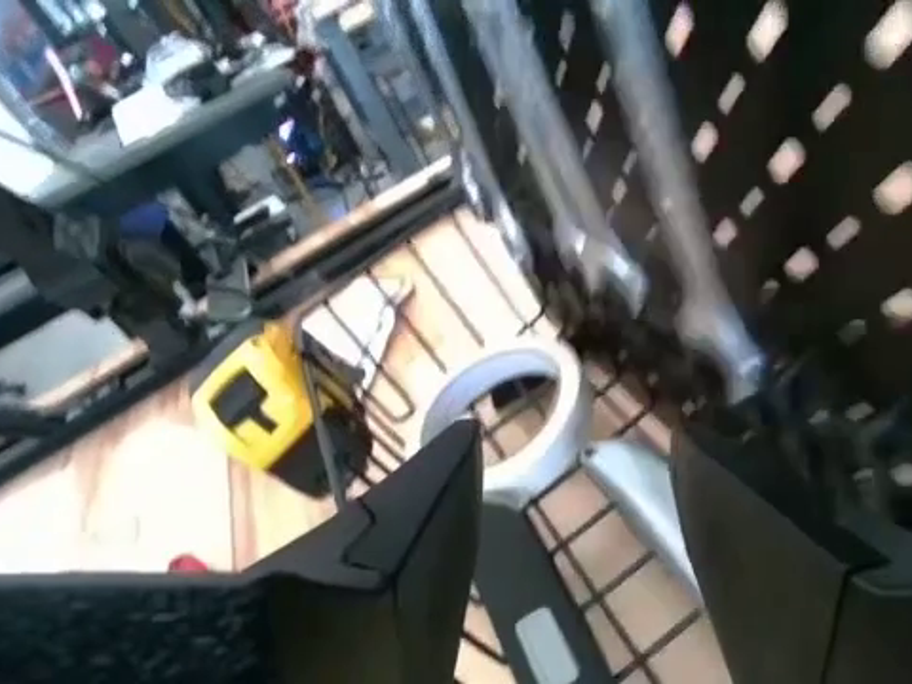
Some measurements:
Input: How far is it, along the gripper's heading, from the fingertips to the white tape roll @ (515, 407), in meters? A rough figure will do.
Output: 0.25
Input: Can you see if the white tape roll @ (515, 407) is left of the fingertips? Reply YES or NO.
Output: YES
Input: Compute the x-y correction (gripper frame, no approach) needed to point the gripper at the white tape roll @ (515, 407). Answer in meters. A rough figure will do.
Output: left by 0.02, down by 0.11
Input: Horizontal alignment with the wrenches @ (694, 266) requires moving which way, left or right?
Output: right
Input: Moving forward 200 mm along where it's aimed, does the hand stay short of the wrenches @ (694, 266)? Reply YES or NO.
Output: NO
